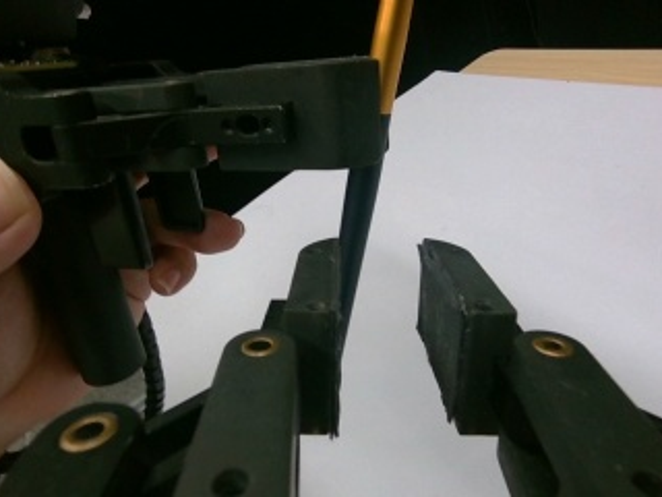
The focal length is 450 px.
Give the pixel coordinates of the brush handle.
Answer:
[358, 222]

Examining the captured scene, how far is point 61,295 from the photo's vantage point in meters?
0.151

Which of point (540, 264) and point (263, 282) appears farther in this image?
point (263, 282)

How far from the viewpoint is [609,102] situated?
0.396 m

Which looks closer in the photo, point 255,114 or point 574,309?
point 255,114

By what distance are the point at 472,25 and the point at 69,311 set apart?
5.117 ft

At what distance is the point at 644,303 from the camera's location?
0.804ft

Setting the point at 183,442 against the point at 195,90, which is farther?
the point at 195,90

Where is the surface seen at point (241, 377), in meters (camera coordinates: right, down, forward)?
(-0.013, 0.018, 0.064)

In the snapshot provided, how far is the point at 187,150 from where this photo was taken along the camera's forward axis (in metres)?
0.104

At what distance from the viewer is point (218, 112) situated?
9.8cm

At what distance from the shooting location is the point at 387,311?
32.3cm

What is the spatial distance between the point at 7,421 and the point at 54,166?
0.374 ft

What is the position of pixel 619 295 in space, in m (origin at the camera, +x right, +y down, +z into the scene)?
(0.167, 0.027, 0.255)

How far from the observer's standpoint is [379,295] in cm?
33.8

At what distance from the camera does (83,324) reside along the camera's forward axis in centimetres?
15.5

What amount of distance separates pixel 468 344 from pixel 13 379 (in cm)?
15.6

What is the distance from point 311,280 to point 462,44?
160.5cm
